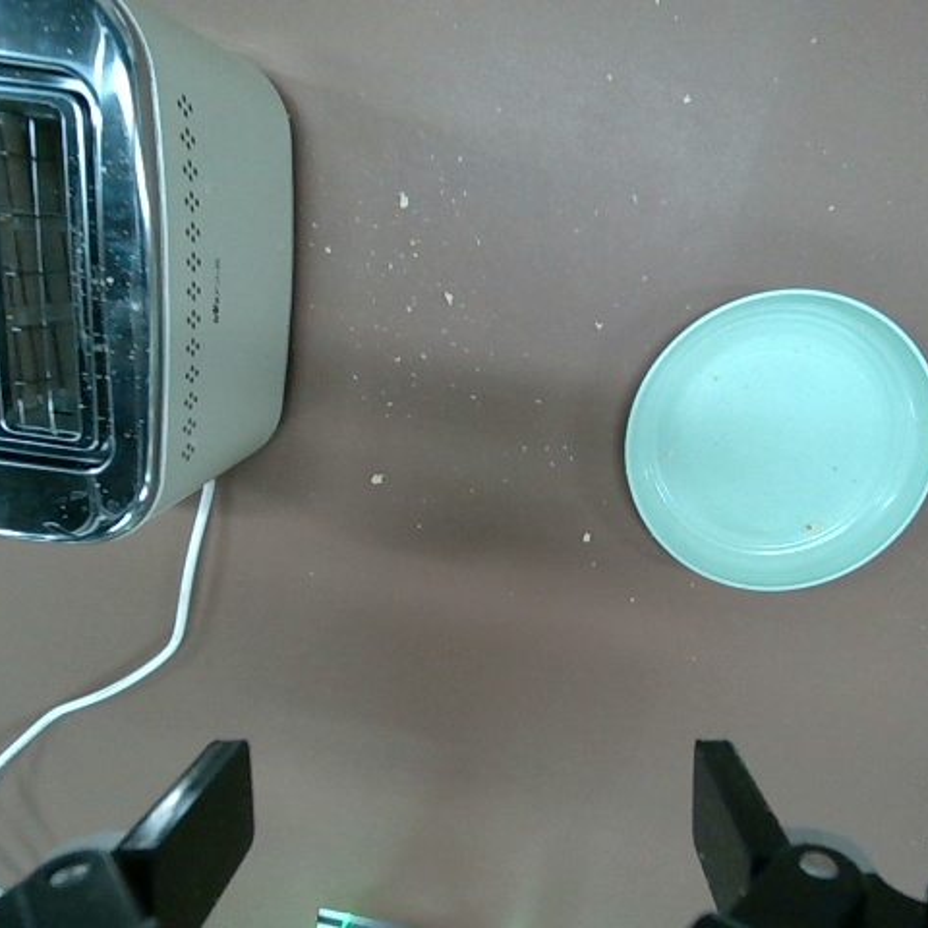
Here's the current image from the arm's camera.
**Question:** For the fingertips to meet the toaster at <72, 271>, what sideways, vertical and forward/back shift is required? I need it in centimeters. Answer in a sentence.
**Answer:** It needs 18 cm to the left, 13 cm up and 16 cm forward.

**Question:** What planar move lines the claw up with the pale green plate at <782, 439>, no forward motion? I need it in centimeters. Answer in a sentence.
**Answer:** I'd say 18 cm to the right and 5 cm up.

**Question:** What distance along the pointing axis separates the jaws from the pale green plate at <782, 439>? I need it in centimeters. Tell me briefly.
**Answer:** About 33 cm.

